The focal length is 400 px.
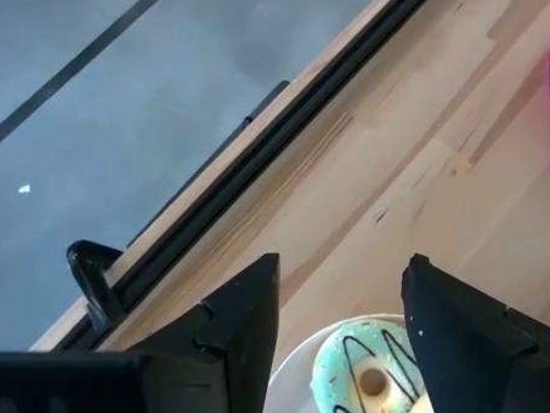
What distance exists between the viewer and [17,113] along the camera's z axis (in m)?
1.65

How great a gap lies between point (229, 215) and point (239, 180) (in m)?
0.03

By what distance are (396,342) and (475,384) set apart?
0.21 m

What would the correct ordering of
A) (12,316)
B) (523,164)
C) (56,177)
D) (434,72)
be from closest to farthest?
1. (523,164)
2. (434,72)
3. (12,316)
4. (56,177)

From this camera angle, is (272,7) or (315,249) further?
(272,7)

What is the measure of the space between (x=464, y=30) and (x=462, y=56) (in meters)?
0.03

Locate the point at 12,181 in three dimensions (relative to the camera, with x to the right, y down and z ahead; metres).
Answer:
(-0.951, -0.090, 1.529)

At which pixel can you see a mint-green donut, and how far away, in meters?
(369, 378), 0.260 meters

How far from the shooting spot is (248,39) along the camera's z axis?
1528 mm

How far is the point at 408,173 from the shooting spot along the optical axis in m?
0.34

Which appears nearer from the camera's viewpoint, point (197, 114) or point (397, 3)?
point (397, 3)

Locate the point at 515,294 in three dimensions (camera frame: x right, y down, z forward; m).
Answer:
(0.185, 0.068, 0.287)

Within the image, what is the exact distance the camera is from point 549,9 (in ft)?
1.19

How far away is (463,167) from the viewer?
33.0cm

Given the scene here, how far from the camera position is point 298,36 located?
1.48 meters

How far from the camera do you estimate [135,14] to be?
1.70m

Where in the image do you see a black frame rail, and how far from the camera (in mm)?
(283, 142), 373 mm

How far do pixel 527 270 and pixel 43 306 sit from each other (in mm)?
1416

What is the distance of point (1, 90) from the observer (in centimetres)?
170.3
